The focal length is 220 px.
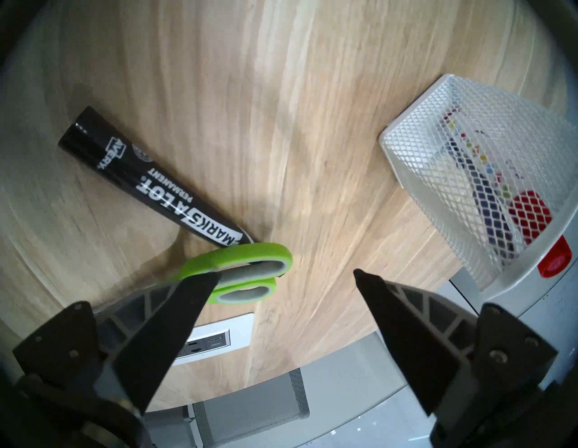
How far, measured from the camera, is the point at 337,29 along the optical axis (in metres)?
0.09

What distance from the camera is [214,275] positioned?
0.11 metres

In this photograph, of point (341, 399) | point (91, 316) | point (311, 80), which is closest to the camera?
point (91, 316)

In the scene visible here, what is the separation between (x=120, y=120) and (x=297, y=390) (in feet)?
3.55

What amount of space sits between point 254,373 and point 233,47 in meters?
0.64

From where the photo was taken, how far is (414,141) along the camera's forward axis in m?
0.13

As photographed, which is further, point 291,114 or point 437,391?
point 291,114

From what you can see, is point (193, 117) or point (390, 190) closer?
point (193, 117)

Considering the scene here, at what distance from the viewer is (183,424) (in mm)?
1437

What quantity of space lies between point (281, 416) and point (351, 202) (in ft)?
3.23

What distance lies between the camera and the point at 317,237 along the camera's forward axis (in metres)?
0.20

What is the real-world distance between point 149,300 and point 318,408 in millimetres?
2577

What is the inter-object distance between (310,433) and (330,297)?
2.31 metres

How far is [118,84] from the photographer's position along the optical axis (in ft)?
0.24

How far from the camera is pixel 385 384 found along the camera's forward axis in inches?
83.44

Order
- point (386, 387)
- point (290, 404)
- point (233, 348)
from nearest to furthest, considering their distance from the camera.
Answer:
point (233, 348) < point (290, 404) < point (386, 387)

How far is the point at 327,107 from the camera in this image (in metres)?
0.11

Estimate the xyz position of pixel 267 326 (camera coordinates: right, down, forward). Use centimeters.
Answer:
(-2.7, 15.4, 30.1)

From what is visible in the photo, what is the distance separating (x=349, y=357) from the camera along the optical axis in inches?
90.71

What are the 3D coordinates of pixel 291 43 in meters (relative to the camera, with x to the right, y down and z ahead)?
(0.002, -0.076, 0.087)

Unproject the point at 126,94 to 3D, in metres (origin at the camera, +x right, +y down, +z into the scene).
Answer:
(-0.064, -0.049, 0.076)

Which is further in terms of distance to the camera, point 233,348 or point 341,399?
point 341,399

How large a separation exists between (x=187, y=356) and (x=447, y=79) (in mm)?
399
